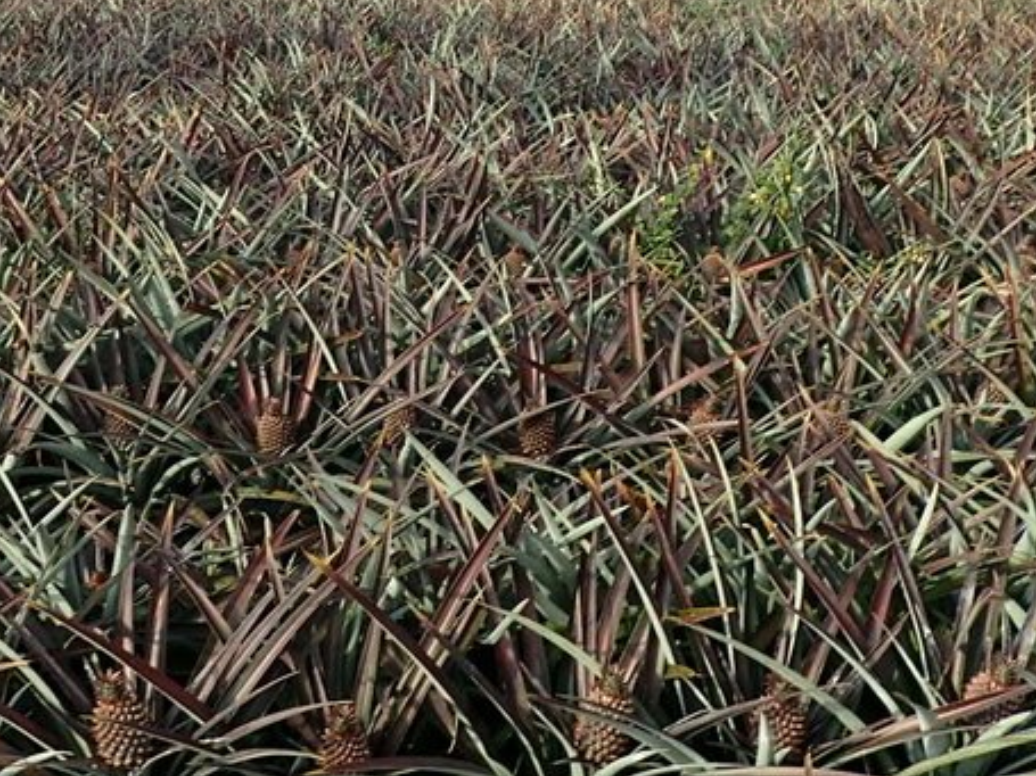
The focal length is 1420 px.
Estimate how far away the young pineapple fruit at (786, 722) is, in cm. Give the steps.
Edges: (779, 679), (780, 764)
Physical size: about 8.8 cm
Size in the image = sqrt((780 - 779)^2 + (764 - 679)^2) = 85 px
Distance from the camera = focal length * physical size / size in the image = 1420 * 8.8 / 85 = 147.0 cm
